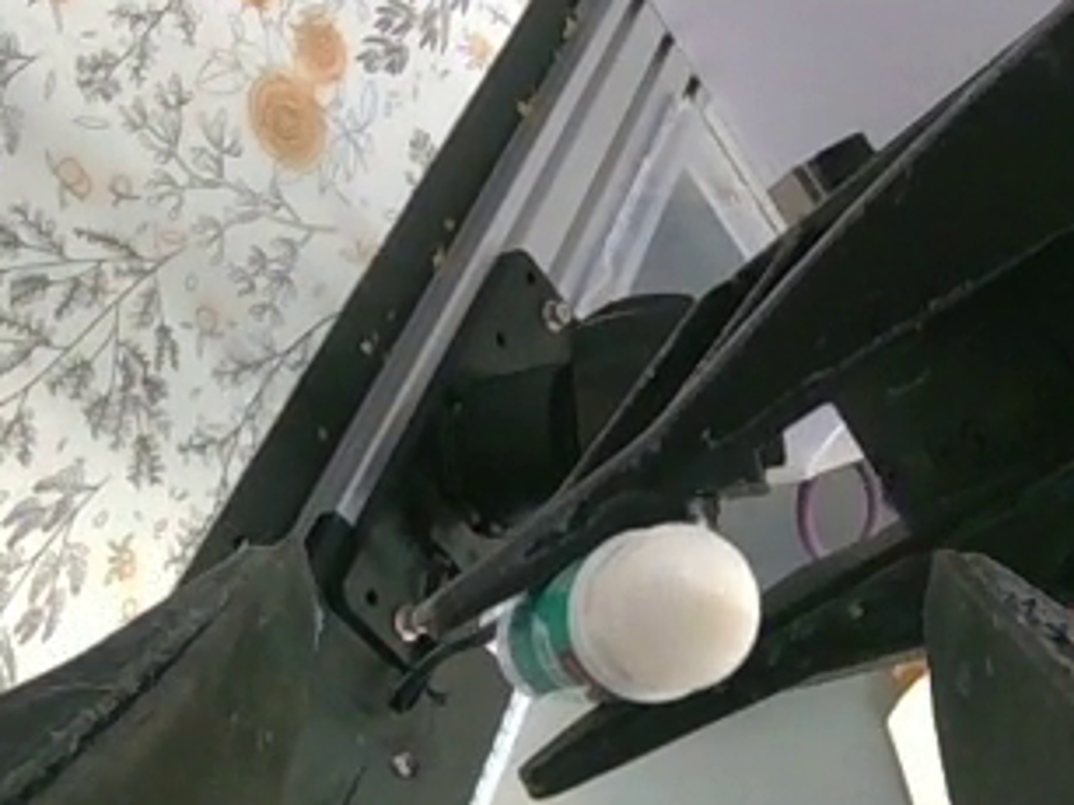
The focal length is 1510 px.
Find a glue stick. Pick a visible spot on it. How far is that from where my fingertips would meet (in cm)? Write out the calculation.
Where the fingertips would meet: pixel (611, 580), depth ≈ 14.9 cm
Glue stick: pixel (641, 621), depth ≈ 16.2 cm
Ahead = object depth - fingertip depth = 16.2 - 14.9 = 1.3 cm
Right of the fingertips ≈ 0.3 cm
Down from the fingertips ≈ 0.6 cm
Straight-line distance = sqrt(ahead^2 + right^2 + down^2) = sqrt(1.3^2 + 0.3^2 + 0.6^2) = 1.5 cm
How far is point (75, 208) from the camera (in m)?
0.502
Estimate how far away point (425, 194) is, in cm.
66.6
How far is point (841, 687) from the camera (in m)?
0.860
